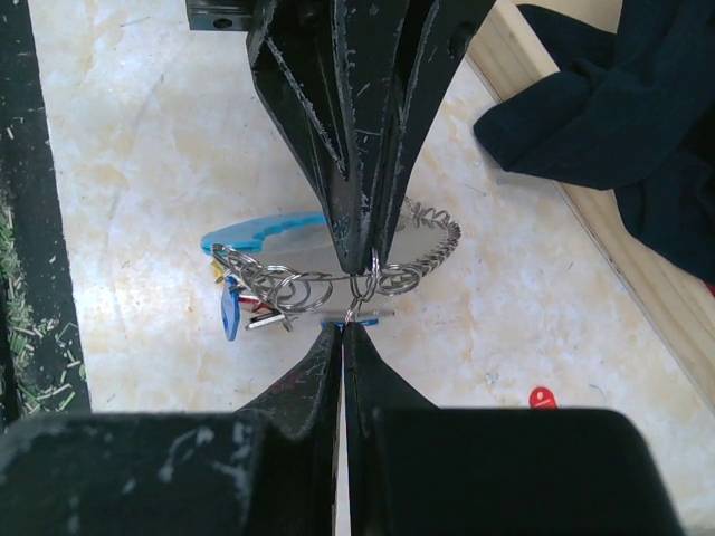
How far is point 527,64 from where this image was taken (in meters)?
0.310

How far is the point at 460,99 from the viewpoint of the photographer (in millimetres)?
347

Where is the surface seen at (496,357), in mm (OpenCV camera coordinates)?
(106, 66, 333)

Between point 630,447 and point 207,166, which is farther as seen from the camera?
point 207,166

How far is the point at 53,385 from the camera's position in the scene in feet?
0.870

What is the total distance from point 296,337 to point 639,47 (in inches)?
11.97

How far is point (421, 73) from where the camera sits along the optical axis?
11.5cm

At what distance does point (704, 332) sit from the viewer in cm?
33.8

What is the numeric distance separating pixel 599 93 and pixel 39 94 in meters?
0.357

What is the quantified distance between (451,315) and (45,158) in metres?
0.292

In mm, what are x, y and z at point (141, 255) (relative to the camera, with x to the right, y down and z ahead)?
(-135, -10, 272)

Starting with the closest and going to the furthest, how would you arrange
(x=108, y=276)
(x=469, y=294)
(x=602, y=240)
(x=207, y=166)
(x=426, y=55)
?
(x=426, y=55)
(x=108, y=276)
(x=207, y=166)
(x=469, y=294)
(x=602, y=240)

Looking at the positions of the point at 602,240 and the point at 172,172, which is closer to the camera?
the point at 172,172

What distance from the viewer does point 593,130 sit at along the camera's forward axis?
28.2 centimetres

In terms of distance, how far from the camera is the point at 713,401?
37.9 centimetres

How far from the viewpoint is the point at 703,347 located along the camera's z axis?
13.70 inches

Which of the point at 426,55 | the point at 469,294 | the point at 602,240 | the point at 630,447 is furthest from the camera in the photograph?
the point at 602,240

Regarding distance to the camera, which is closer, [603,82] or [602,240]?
[603,82]

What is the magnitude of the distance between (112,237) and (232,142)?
0.098 meters

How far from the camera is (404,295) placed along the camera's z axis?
0.317 metres

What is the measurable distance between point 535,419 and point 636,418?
0.410 meters

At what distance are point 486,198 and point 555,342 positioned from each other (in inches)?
5.04

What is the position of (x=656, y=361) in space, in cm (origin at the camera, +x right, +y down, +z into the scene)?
(25.9, 7.8, 37.6)
